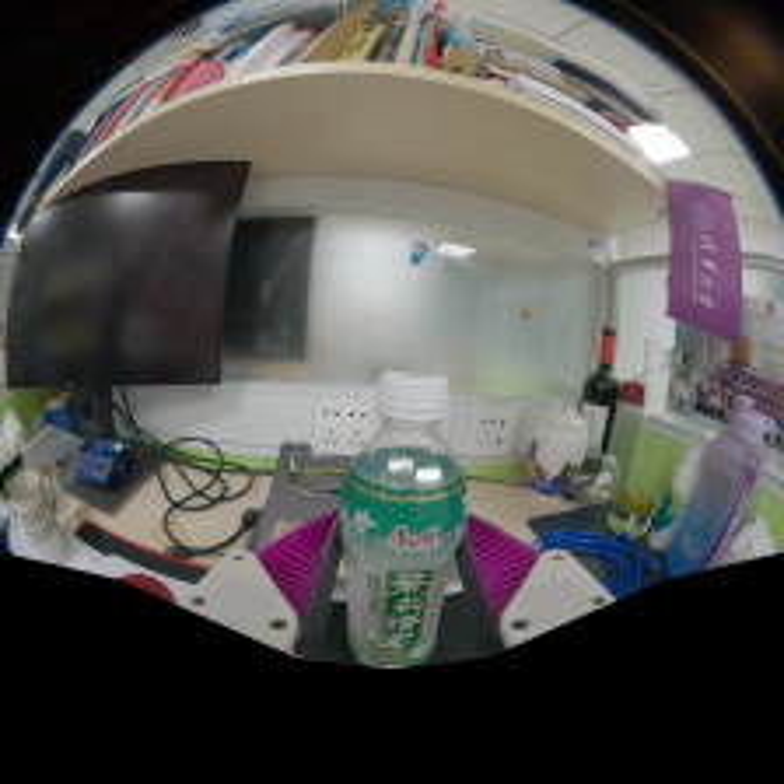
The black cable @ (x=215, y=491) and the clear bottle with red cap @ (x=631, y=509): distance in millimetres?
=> 592 mm
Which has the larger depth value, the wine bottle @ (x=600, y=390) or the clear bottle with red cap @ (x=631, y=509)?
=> the wine bottle
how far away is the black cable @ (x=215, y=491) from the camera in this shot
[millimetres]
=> 365 mm
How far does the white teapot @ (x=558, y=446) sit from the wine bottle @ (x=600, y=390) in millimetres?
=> 139 mm
